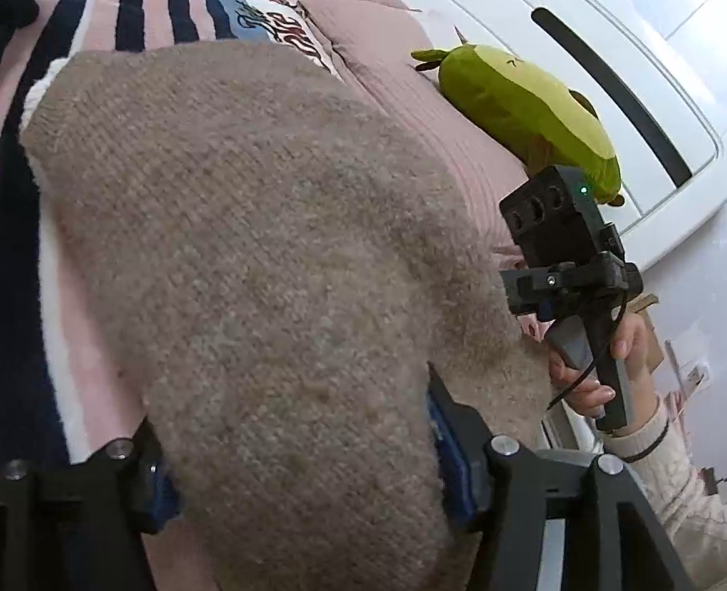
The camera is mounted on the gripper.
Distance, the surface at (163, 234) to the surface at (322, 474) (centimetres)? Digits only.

7.3

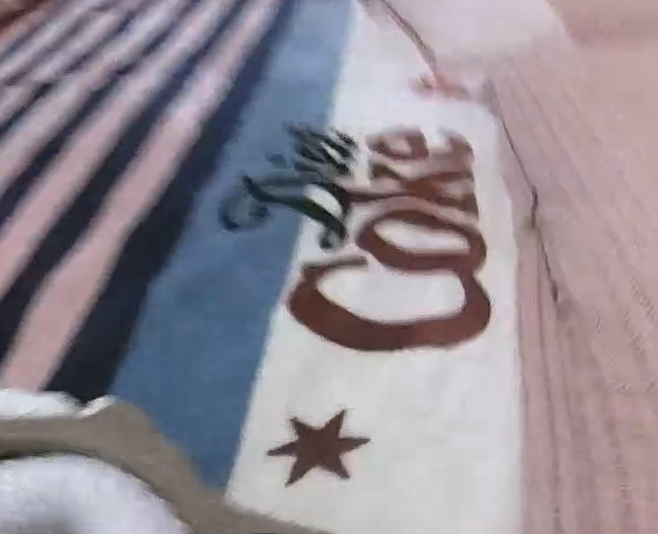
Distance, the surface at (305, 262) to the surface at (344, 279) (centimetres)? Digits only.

2.3

